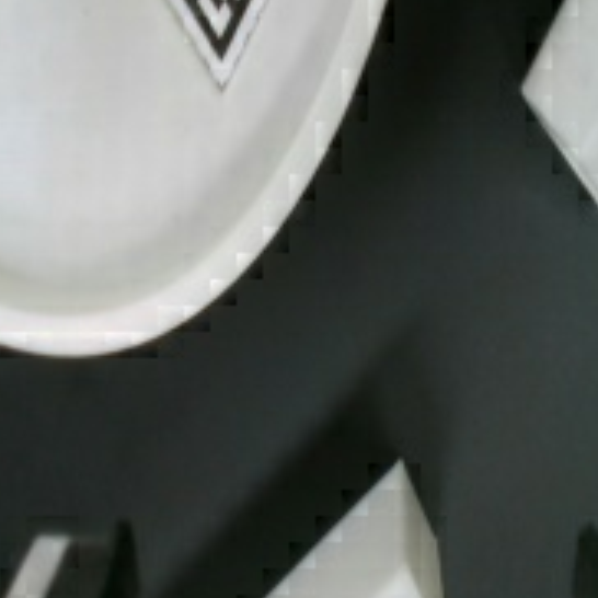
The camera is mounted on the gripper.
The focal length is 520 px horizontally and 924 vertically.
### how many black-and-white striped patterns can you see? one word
One

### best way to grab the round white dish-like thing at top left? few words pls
pinch it by the rim

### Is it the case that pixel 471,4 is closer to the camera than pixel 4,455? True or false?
true

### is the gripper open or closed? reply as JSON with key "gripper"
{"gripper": "open"}

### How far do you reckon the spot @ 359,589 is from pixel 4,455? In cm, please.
About 12.1 cm.

